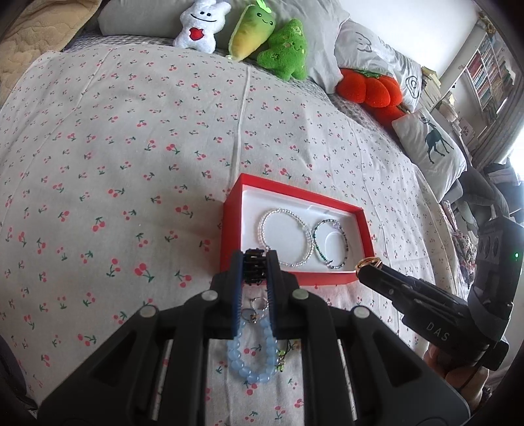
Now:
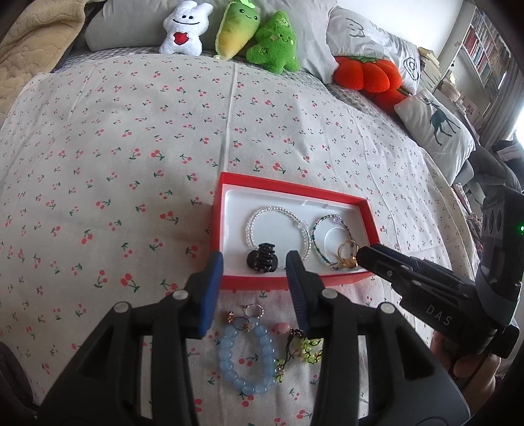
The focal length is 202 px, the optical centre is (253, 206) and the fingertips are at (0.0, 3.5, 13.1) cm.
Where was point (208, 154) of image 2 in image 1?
[221, 153]
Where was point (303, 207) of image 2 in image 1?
[307, 211]
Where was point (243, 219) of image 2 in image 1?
[255, 218]
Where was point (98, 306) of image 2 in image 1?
[109, 296]
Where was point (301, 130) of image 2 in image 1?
[306, 139]
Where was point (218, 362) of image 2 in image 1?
[225, 351]
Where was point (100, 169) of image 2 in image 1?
[113, 156]
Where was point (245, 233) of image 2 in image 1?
[257, 231]
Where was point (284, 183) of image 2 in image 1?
[293, 187]
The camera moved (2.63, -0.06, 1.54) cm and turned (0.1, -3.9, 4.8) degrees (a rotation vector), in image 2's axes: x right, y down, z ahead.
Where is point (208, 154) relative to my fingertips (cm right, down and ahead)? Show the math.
Match in image 1: (221, 153)
Lens distortion: small
Without the rotation = (221, 153) rotated by (-0.1, 3.9, -4.8) degrees = (231, 156)
Disparity in x = 231 − 208 = 23 px
Pixels from centre = 231 − 253 = -22 px
Depth = (focal length × move right − pixels from centre × move ahead) / disparity = (202 × 2.63 − (-22) × 1.54) / 23 = (531.26 − (-33.88)) / 23 = 565.14 / 23 = 24.6 cm
Right of the camera ≈ -5.6 cm
Down from the camera ≈ -6.6 cm
From the fingertips = (right, down, depth) − fingertips = (-5.6, -6.6, 24.6) − (0.0, 3.5, 13.1) = (-5.6, -10.1, 11.5) cm
If I closed now, would that point be between the fingertips? no
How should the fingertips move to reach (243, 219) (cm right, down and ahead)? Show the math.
Match in image 1: (255, 218)
Lens distortion: small
Without the rotation = (255, 218) rotated by (-0.1, 3.9, -4.8) degrees = (270, 218)
Disparity in x = 270 − 243 = 27 px
Pixels from centre = 270 − 253 = 17 px
Depth = (focal length × move right − pixels from centre × move ahead) / disparity = (202 × 2.63 − 17 × 1.54) / 27 = (531.26 − 26.18) / 27 = 505.08 / 27 = 18.7 cm
Right of the camera = (x − centre x) × depth / focal length = (243 − 253) × 18.7 / 202 = -0.9 cm
Down from the camera = (y − centre y) × depth / focal length = (219 − 206) × 18.7 / 202 = 1.2 cm
From the fingertips = (right, down, depth) − fingertips = (-0.9, 1.2, 18.7) − (0.0, 3.5, 13.1) = (-0.9, -2.3, 5.6) cm
If I closed now, would that point be between the fingertips? no
